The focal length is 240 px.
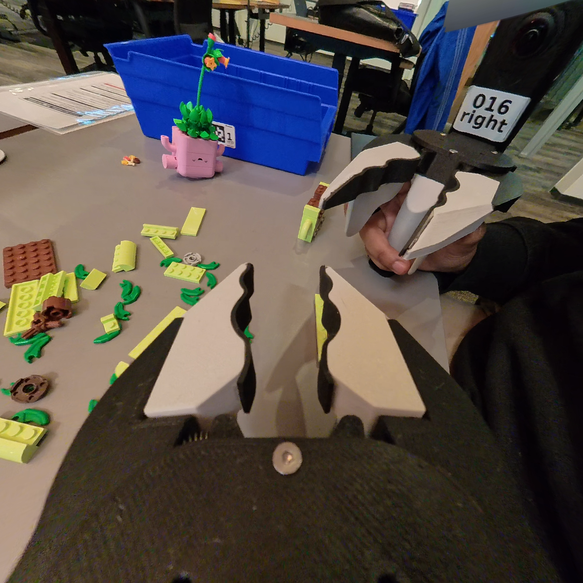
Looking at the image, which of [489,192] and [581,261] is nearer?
[489,192]

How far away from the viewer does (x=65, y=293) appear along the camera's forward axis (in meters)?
0.192

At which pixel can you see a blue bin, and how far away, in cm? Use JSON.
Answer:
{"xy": [252, 104], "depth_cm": 31.7}

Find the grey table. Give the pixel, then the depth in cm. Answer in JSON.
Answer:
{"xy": [252, 202], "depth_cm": 31.6}

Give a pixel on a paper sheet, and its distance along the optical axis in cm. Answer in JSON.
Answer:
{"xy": [63, 97], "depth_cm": 43.4}

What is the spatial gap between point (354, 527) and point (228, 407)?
3.9 centimetres

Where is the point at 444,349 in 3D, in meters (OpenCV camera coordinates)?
(0.134, 0.051, 0.214)

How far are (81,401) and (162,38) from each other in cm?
52.6

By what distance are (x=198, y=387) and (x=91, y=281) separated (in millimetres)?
193

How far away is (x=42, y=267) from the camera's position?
0.203 metres

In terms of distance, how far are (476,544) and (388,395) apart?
30mm

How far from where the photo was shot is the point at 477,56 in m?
1.744

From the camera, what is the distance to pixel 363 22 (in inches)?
43.42

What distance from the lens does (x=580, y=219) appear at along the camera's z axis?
0.260 m

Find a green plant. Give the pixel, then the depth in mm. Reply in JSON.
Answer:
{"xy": [197, 122], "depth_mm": 281}

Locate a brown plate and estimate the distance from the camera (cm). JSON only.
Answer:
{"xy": [28, 260], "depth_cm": 20.6}

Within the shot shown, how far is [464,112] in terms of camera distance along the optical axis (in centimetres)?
18.6

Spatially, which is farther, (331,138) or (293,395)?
(331,138)

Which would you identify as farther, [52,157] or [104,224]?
[52,157]

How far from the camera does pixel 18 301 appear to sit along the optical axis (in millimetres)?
184

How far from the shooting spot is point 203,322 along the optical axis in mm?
91

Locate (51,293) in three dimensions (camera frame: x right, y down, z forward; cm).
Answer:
(-18.3, 0.1, 18.6)
